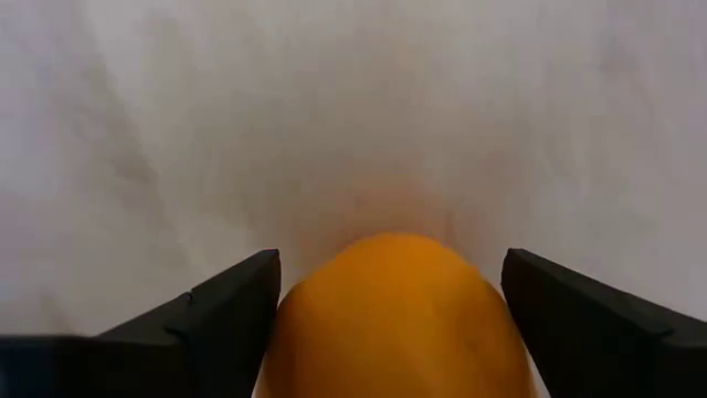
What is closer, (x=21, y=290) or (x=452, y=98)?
(x=452, y=98)

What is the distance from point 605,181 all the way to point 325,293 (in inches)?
3.66

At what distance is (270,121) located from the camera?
4.33 inches

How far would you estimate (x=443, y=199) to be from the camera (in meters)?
0.116

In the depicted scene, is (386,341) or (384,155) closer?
(386,341)

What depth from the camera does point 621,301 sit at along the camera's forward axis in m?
0.069

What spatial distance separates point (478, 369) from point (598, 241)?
70 mm

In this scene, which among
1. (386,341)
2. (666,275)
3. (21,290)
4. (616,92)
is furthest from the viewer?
(21,290)

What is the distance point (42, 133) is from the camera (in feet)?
0.382

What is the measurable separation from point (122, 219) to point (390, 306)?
4.10 inches

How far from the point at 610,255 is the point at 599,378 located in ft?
0.217

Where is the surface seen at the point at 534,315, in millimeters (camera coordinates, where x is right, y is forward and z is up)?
(44, 88, -28)

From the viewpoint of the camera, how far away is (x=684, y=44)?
0.095 m

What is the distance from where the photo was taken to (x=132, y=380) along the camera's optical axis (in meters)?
0.046

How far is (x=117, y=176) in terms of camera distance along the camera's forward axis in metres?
0.120

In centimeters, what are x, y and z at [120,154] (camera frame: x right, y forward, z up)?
(-7.9, 11.7, 1.6)

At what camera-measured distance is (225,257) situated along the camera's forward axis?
13.0cm

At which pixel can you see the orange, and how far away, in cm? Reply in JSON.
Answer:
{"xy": [389, 315], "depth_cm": 8.1}
